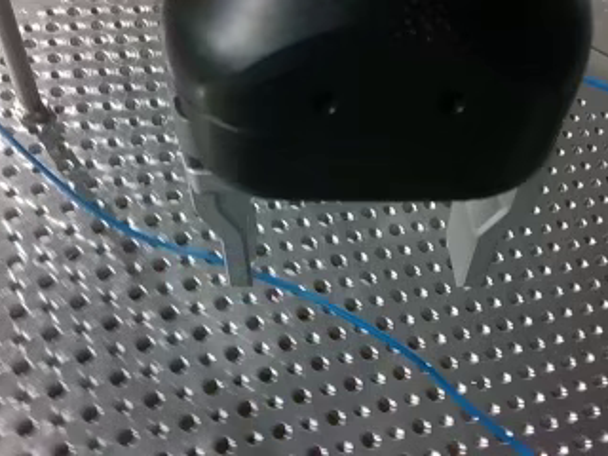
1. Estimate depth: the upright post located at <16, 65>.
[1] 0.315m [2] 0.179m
1
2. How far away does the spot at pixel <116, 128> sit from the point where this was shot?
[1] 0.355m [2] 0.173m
1
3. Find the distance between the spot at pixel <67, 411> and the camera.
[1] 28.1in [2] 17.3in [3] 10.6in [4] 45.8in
3
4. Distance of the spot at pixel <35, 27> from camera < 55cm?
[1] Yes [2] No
1
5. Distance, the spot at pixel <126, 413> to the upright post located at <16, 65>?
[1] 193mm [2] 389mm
1
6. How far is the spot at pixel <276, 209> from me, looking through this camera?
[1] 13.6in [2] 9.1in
1
